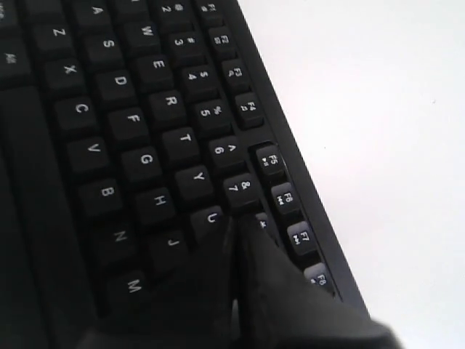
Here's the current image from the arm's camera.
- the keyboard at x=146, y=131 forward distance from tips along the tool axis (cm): 5.3
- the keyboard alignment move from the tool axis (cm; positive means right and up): -3.9, 3.0
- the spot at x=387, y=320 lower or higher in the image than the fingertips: lower
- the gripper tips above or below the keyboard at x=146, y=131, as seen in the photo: below
